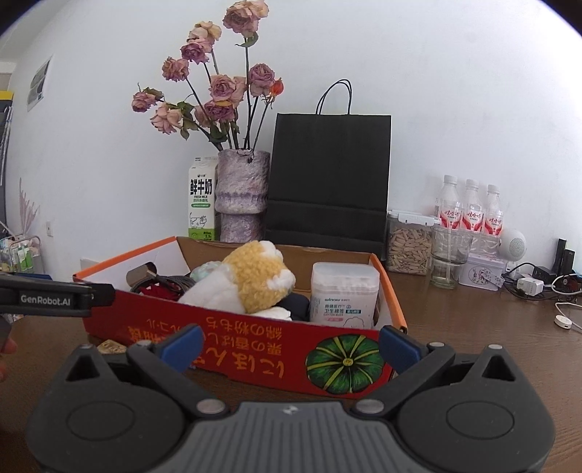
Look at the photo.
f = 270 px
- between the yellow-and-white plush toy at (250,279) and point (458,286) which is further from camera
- That would be point (458,286).
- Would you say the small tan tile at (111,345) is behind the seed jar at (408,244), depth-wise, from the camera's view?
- No
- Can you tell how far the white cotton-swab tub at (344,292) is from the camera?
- Roughly 9.8 inches.
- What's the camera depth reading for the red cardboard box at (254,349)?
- I'd estimate 7.7 inches.
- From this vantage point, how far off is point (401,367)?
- Depth: 4.0 inches.
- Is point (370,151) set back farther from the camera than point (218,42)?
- No
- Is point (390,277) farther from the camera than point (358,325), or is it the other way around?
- I think point (390,277).
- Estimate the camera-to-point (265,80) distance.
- Maybe 17.5 inches.
